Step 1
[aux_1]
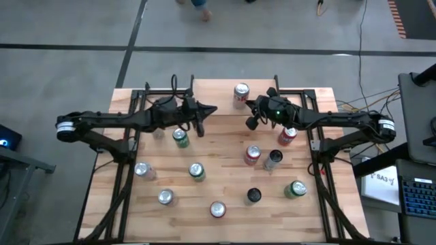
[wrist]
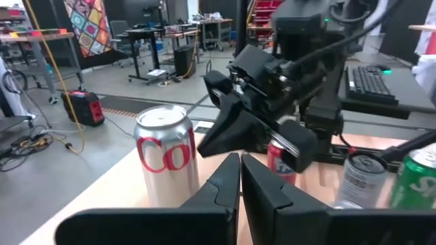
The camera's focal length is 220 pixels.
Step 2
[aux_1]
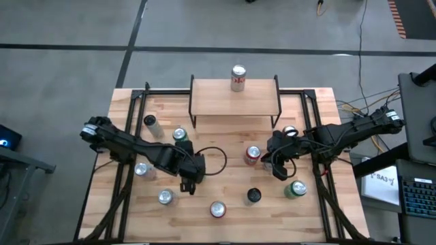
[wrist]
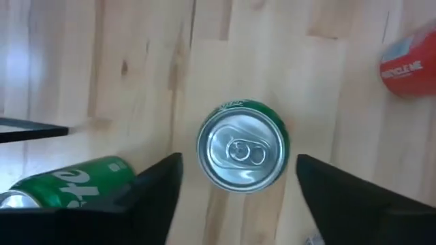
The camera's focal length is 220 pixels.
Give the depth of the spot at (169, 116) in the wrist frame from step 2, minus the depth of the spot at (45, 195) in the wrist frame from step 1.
-1.40 meters
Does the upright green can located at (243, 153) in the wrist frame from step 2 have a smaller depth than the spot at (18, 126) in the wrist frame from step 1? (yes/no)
yes
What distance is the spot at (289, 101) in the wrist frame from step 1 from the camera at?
around 0.28 meters
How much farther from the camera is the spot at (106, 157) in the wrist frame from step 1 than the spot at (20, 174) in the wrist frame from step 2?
1.78 meters
